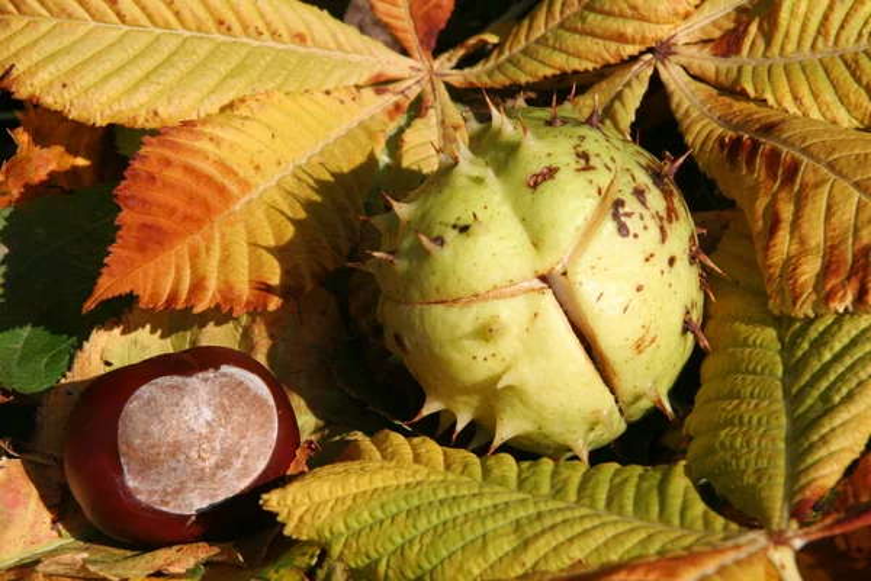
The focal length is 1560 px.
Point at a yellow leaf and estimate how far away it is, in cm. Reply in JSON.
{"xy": [250, 201], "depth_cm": 24.7}
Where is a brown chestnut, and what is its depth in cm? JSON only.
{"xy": [177, 446], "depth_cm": 23.6}
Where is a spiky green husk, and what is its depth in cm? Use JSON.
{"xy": [542, 282], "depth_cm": 21.8}
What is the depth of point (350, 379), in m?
0.26
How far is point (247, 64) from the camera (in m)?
0.26
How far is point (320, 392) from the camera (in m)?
0.26
